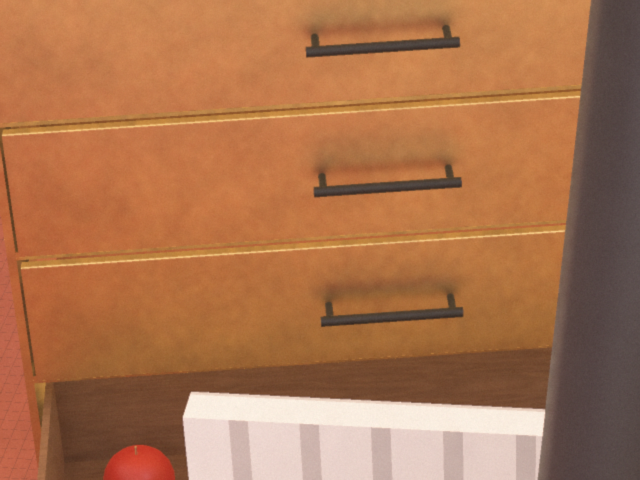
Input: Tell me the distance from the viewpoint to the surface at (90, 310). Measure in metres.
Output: 2.28
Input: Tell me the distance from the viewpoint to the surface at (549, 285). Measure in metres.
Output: 2.30
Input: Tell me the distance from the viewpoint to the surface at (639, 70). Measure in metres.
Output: 0.61
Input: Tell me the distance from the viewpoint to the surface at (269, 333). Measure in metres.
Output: 2.31
